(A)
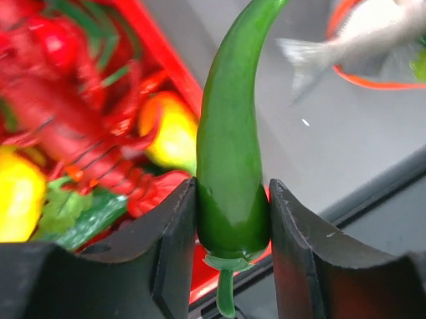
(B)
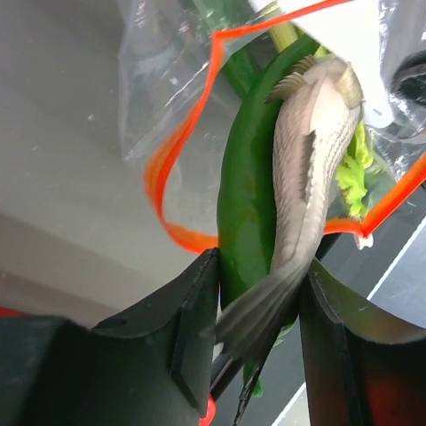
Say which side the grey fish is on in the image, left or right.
Right

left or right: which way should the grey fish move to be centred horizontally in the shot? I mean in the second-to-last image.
Left

